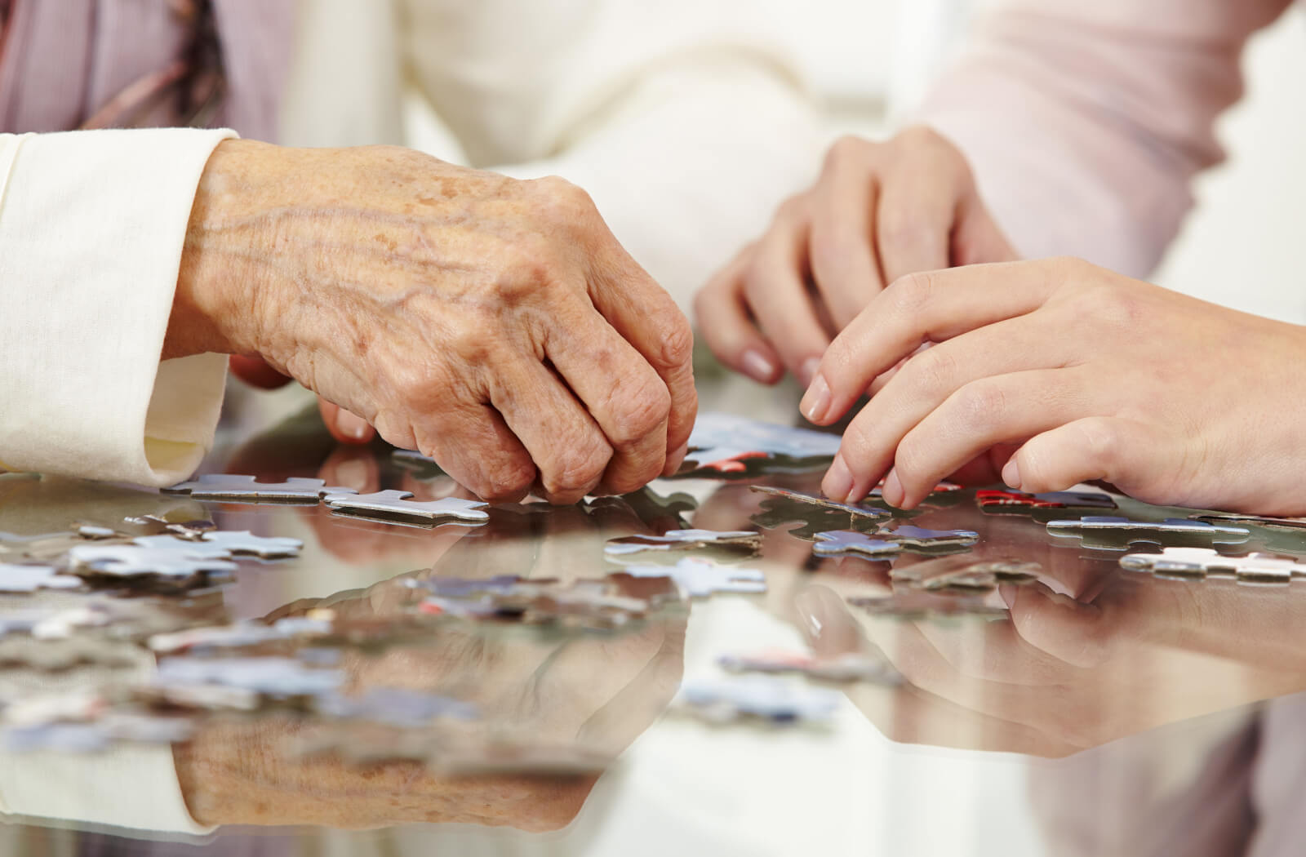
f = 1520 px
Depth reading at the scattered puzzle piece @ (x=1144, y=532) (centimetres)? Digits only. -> 30.1
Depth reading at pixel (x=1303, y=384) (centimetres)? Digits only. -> 31.0
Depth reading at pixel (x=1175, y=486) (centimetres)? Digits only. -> 30.5
